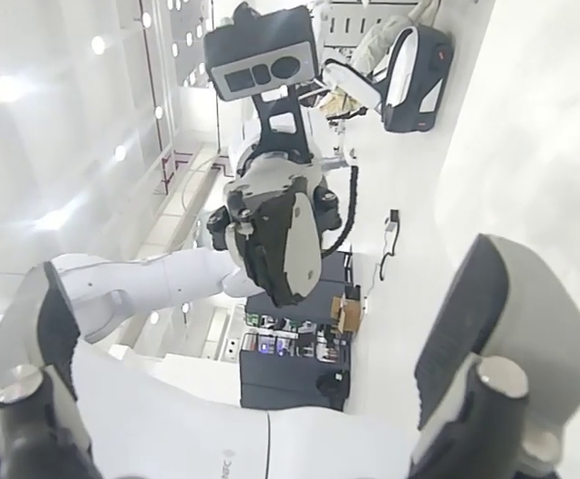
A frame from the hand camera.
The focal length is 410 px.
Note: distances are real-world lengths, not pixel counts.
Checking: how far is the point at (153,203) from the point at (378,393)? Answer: 5.13 m
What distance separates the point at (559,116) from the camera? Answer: 0.37 m
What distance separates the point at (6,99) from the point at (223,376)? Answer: 4.31 m
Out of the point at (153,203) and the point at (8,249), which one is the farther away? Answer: The point at (153,203)
